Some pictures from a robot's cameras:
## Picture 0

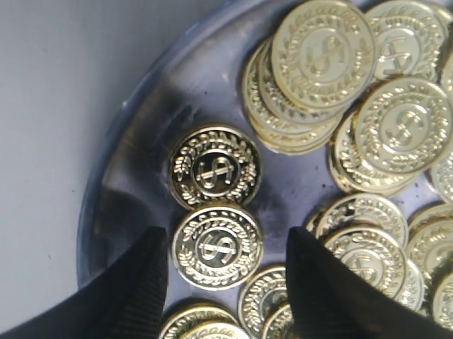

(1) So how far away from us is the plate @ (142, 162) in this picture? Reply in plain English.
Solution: Estimated at 0.121 m.
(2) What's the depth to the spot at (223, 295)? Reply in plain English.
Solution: It's about 0.134 m away.
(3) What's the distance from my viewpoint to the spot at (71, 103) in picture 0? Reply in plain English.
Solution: Roughly 0.119 m.
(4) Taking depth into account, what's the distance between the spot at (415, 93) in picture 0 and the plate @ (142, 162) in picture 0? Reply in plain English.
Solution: That's roughly 0.094 m.
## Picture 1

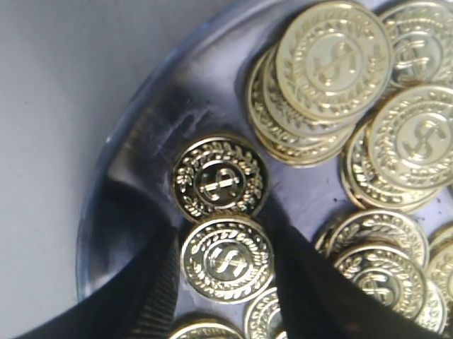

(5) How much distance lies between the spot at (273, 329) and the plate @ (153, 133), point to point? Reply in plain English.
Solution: 0.081 m
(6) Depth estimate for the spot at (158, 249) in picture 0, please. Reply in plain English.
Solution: I'd estimate 0.103 m.
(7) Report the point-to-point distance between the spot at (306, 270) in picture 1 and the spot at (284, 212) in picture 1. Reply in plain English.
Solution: About 0.031 m apart.
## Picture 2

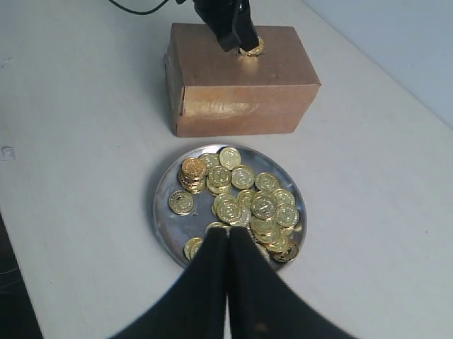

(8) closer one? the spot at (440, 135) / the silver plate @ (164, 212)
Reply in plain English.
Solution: That's the silver plate @ (164, 212).
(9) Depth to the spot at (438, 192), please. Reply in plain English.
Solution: I'd estimate 0.542 m.
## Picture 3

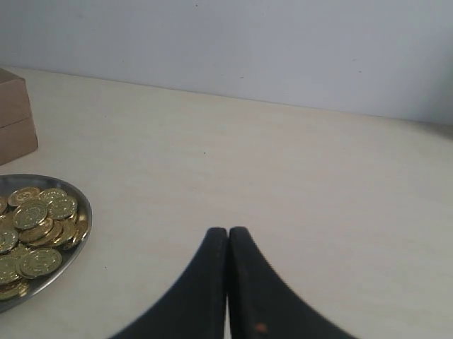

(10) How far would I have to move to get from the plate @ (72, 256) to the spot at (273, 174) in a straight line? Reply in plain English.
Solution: 0.269 m
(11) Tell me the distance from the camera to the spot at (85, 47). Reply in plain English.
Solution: 0.710 m.
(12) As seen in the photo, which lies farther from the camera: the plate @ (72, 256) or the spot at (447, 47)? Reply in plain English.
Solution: the spot at (447, 47)
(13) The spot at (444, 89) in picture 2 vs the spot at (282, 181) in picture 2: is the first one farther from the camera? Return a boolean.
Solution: true
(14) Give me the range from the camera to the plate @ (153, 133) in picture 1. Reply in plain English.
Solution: 0.109 m from the camera.
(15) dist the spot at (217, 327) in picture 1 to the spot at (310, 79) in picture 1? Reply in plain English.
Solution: 0.091 m
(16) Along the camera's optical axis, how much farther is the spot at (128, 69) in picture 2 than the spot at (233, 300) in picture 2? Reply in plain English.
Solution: That's about 0.486 m.
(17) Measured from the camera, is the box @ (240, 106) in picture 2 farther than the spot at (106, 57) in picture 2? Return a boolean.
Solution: false
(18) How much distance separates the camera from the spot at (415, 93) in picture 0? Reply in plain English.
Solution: Looks like 0.115 m.
